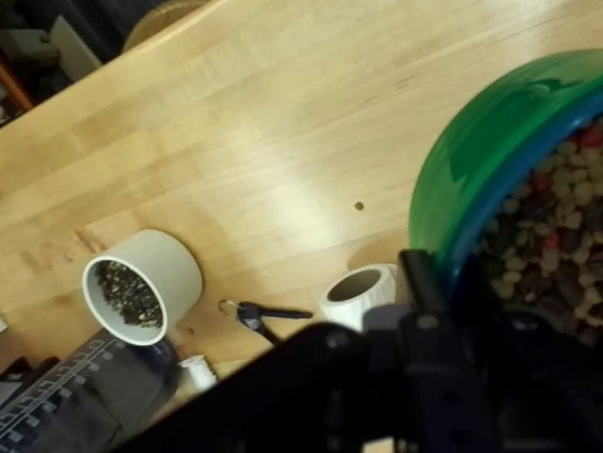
The bowl @ <149, 253> is at a depth of 19.7 inches.
Width-wise, the bowl @ <149, 253> comes in at 3.7 inches.
